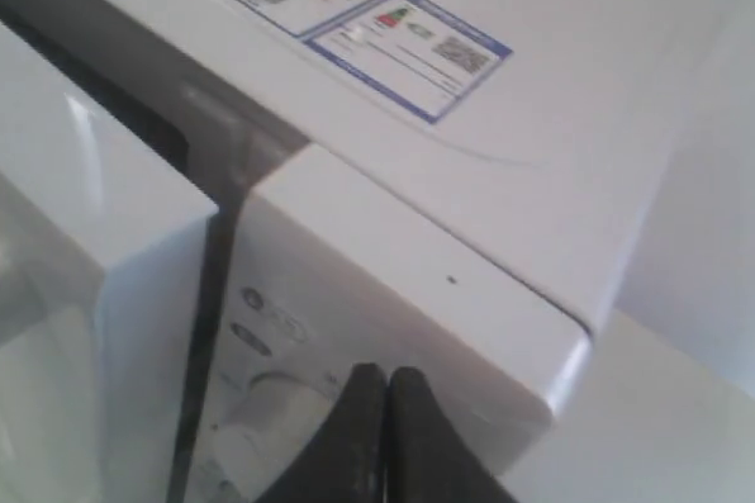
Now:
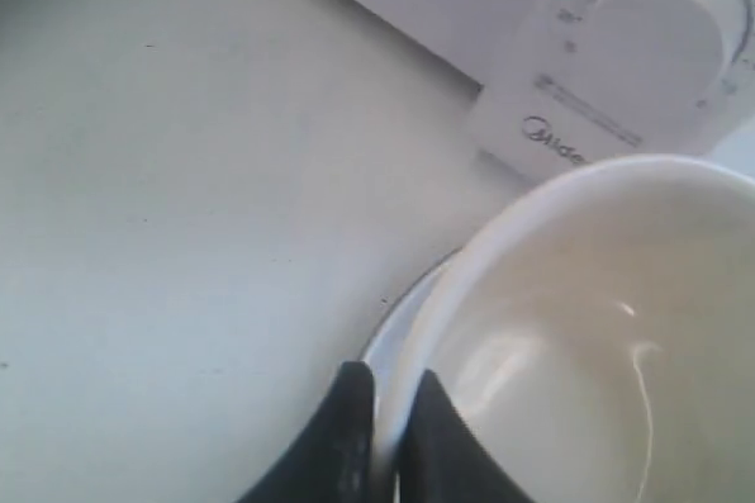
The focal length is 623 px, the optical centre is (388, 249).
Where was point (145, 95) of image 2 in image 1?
out of view
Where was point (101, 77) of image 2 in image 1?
out of view
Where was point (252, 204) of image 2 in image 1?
out of view
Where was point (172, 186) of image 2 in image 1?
out of view
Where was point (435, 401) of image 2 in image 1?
on the gripper
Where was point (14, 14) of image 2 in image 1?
out of view
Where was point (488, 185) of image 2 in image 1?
out of view
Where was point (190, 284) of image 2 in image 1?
out of view
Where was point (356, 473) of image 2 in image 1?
on the gripper
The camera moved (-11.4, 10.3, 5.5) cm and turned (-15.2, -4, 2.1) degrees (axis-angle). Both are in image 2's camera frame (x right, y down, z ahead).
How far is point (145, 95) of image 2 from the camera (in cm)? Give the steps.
In image 1: out of view, so can't triangulate
Depth by eye ~ 29.5 cm
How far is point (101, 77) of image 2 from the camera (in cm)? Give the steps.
In image 1: out of view, so can't triangulate
Depth by eye ~ 29.5 cm
